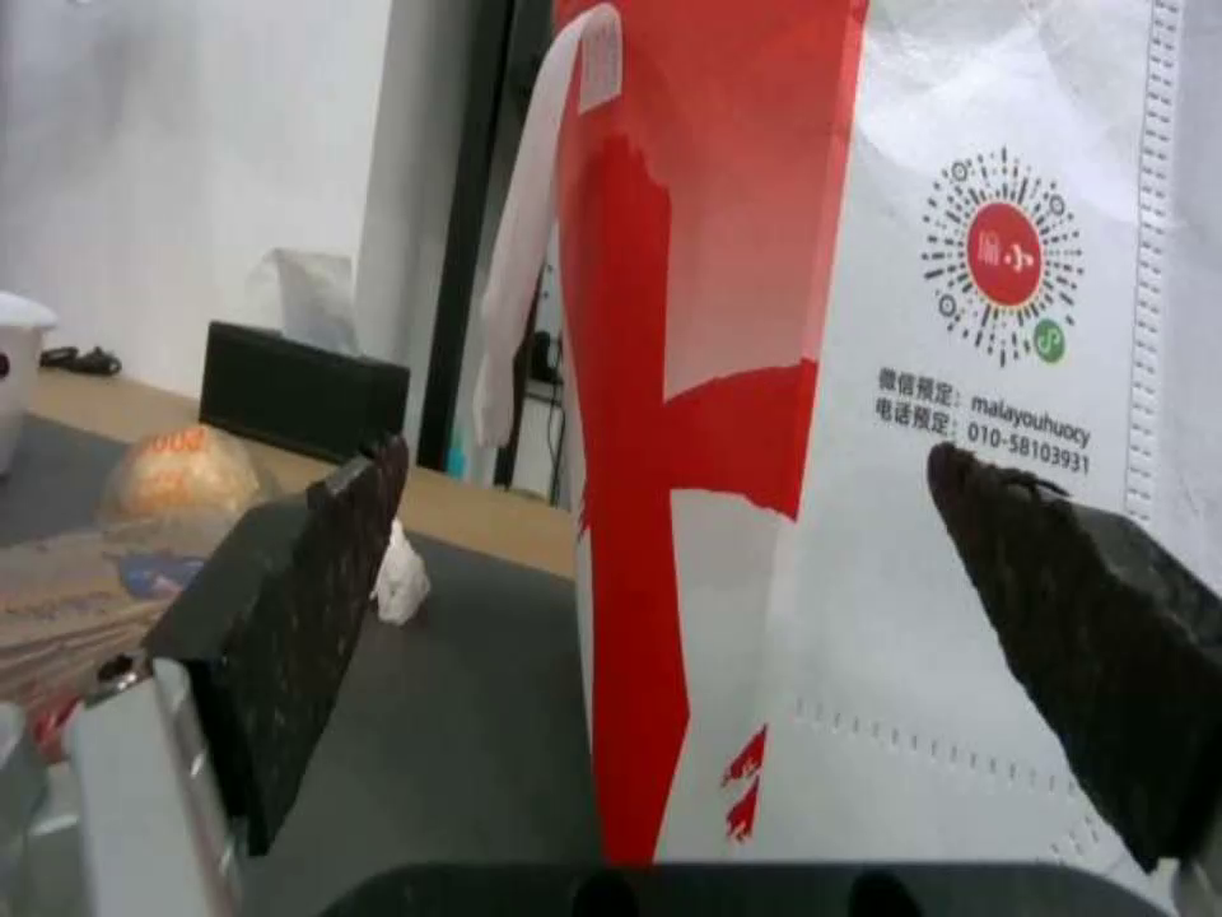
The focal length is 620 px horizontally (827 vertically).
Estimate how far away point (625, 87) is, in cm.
21.7
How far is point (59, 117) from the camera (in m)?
0.854
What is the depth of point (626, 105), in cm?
21.7
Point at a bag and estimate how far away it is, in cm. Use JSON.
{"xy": [863, 231], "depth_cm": 16.5}
